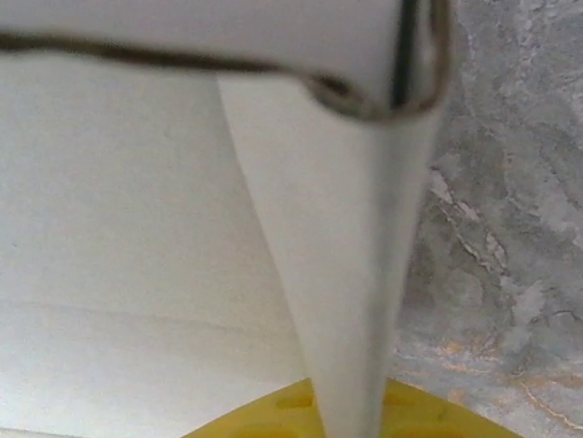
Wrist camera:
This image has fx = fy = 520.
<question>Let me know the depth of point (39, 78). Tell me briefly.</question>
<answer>From the viewpoint of this photo, point (39, 78) is 108 millimetres away.</answer>
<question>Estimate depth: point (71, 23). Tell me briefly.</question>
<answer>From the viewpoint of this photo, point (71, 23) is 102 millimetres away.</answer>
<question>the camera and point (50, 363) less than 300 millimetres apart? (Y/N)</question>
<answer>Y</answer>
